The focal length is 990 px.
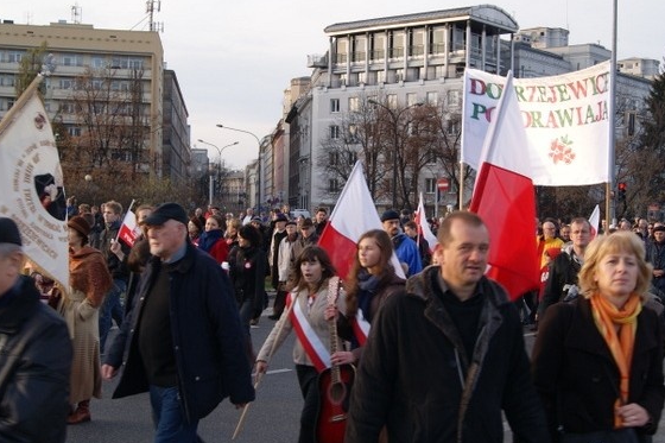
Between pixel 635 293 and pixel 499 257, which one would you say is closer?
pixel 635 293

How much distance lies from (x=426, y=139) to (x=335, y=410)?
54.4m

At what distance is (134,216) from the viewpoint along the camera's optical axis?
1476 cm

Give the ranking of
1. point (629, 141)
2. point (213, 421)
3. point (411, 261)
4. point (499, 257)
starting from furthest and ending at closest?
point (629, 141) > point (411, 261) > point (213, 421) > point (499, 257)

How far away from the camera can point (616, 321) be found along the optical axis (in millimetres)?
4174

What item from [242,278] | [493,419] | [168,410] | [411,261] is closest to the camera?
[493,419]

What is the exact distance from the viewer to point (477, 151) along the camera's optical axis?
11200mm

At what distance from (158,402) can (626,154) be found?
5356 centimetres

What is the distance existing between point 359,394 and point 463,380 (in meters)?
0.41

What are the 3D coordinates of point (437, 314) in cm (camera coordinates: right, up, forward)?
(39, -34, 365)

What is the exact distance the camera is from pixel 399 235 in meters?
12.0

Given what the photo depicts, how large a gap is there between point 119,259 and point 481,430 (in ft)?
34.1

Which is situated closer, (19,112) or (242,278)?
(19,112)

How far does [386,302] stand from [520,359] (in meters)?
0.57

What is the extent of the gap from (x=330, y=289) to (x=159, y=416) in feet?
4.91

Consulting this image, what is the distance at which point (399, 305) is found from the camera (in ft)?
12.3

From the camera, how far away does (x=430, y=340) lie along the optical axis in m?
3.66

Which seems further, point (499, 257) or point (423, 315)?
point (499, 257)

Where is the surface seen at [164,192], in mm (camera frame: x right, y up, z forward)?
(-6625, 1123, 38996)

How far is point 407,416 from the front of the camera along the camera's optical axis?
12.1 feet

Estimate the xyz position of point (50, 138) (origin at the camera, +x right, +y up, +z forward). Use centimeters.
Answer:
(-202, 60, 709)

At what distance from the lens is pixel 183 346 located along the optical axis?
5214mm

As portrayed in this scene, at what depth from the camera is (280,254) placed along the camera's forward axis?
59.1 ft
